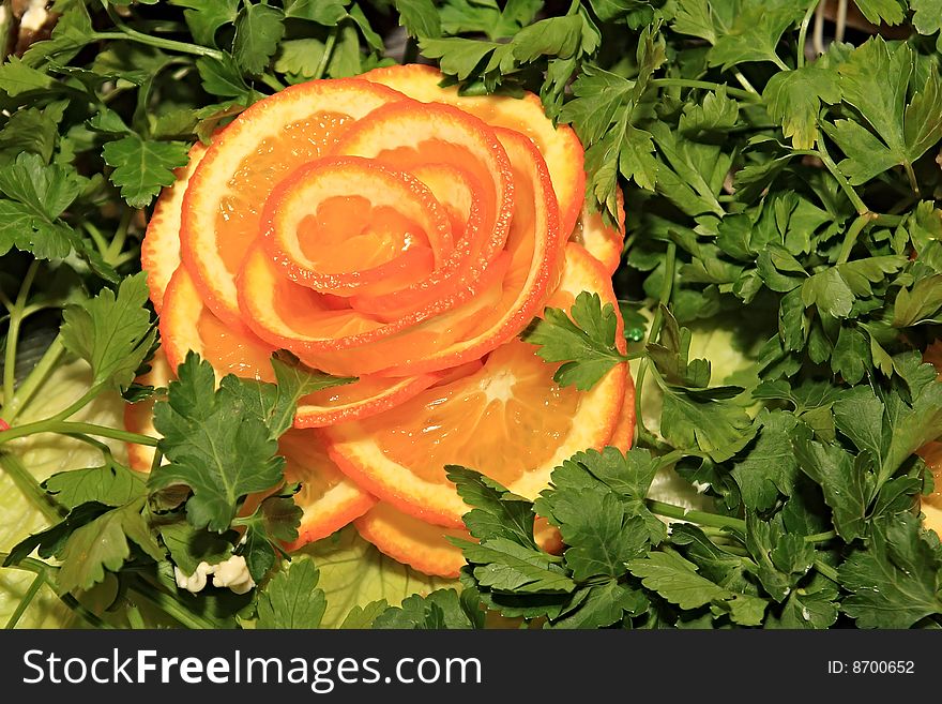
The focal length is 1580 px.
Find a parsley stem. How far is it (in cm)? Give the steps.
Pixel: (654, 336)
Edges: (639, 437), (673, 242)
Apparent span = sqrt((673 - 639)^2 + (437 - 242)^2) = 198 px
Actual span: about 5.1 cm
Depth = focal length * actual span / apparent span = 1580 * 5.1 / 198 = 40.7 cm
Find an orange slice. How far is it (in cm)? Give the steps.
Pixel: (452, 319)
Edges: (276, 345), (557, 240)
Apparent span = sqrt((557 - 276)^2 + (345 - 240)^2) = 300 px
Actual span: about 7.2 cm
Depth = focal length * actual span / apparent span = 1580 * 7.2 / 300 = 37.9 cm
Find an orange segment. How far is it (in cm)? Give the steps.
Pixel: (485, 422)
Edges: (365, 487), (622, 364)
Apparent span = sqrt((622 - 365)^2 + (487 - 364)^2) = 285 px
Actual span: about 7.0 cm
Depth = focal length * actual span / apparent span = 1580 * 7.0 / 285 = 38.8 cm
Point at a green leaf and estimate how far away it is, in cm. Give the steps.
Pixel: (212, 445)
Edges: (186, 357), (227, 528)
Apparent span = sqrt((227 - 186)^2 + (528 - 357)^2) = 176 px
Actual span: about 4.0 cm
Depth = focal length * actual span / apparent span = 1580 * 4.0 / 176 = 35.9 cm
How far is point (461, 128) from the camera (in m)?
0.38
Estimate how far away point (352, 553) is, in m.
0.42
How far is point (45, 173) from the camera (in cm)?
39.9
